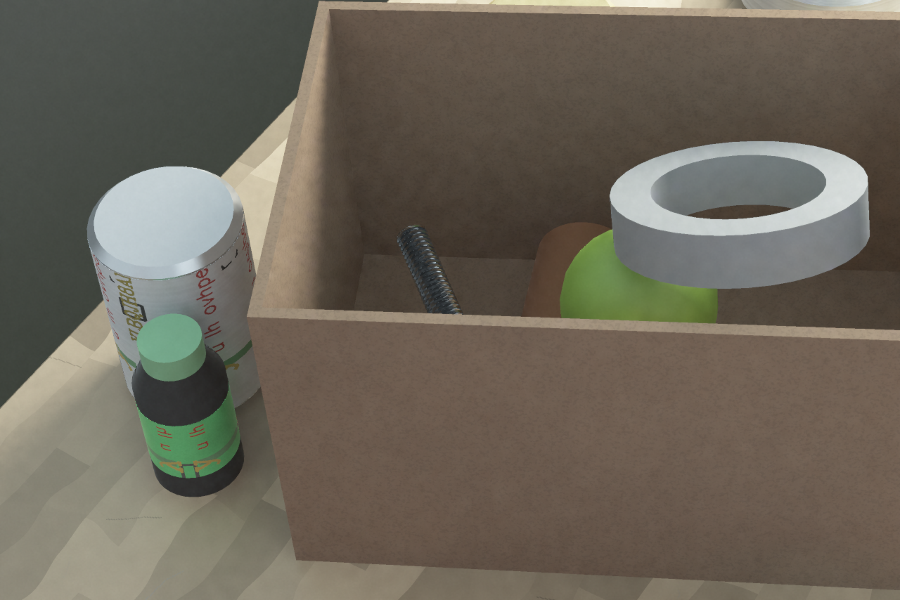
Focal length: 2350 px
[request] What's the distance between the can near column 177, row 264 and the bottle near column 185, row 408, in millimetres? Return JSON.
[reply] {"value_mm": 66}
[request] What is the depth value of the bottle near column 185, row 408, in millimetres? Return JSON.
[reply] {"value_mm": 1082}
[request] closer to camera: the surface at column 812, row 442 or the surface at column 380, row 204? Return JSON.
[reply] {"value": "surface at column 812, row 442"}
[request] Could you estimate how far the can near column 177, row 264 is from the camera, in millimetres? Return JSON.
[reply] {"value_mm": 1081}
